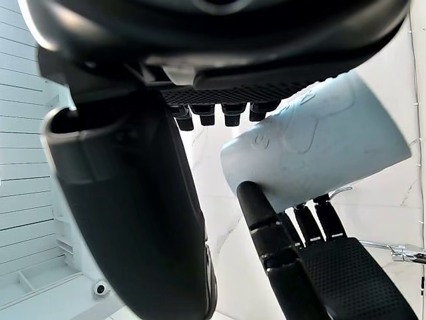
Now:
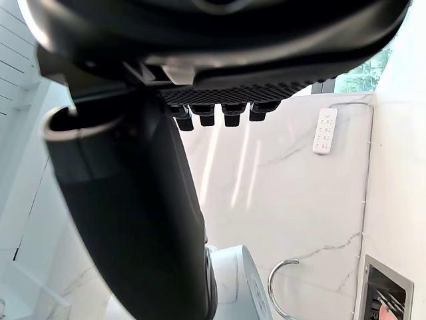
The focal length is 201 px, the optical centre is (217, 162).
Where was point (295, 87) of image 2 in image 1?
on the gripper
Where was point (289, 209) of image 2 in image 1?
hidden
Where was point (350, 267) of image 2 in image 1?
[411, 179]
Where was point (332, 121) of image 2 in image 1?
hidden
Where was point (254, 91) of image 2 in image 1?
on the gripper
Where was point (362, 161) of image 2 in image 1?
[407, 59]
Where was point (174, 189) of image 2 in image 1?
on the gripper
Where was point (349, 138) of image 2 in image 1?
hidden
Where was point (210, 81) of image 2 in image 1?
on the gripper
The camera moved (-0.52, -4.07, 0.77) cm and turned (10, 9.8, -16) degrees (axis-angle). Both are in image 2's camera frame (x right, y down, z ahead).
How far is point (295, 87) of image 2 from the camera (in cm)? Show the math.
Match in image 1: it moves with the camera, so can't triangulate
Estimated depth ≈ 6.2 cm
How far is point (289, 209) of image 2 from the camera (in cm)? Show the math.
Match in image 1: hidden, so can't triangulate
Estimated depth ≈ 88.9 cm
